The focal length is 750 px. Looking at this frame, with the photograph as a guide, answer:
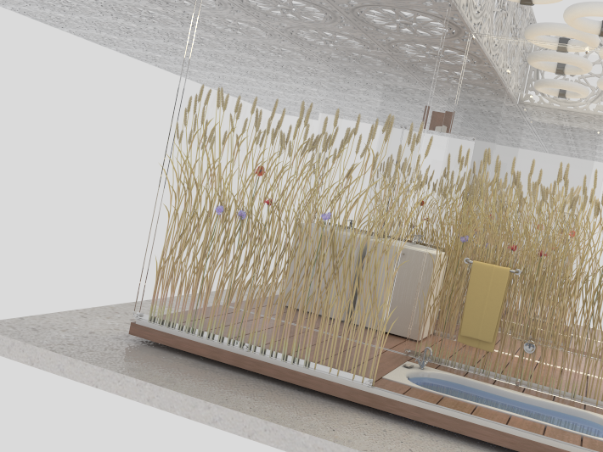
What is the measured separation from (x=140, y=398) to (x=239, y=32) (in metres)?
2.49

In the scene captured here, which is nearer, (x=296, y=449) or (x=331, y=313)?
(x=296, y=449)

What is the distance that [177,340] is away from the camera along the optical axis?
533cm

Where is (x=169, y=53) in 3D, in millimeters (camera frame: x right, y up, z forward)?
(-2163, 2830, 12405)

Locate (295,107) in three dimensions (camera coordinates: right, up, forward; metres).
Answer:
(-0.04, 0.79, 5.00)

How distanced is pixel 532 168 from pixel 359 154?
1592 millimetres

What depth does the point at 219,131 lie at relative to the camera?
5214 mm

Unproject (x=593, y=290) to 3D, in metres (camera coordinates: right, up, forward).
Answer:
(2.14, -0.48, 5.45)

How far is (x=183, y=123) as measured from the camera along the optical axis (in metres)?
5.32

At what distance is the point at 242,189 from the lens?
514cm

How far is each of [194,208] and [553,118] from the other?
9.01 feet

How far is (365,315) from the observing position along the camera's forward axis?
4.80 m

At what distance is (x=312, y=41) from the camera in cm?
497

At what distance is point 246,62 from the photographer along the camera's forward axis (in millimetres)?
5143

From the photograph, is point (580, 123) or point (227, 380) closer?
point (227, 380)

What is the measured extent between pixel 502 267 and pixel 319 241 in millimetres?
1573

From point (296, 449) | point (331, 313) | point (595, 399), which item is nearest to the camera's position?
point (296, 449)

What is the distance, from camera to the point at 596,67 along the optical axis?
5.46 meters

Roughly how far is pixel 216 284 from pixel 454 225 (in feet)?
6.34

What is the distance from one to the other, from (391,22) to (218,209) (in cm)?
171

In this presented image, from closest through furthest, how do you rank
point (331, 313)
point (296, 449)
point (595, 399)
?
point (296, 449), point (331, 313), point (595, 399)

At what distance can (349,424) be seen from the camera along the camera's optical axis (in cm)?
452

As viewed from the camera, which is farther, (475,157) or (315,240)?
(475,157)
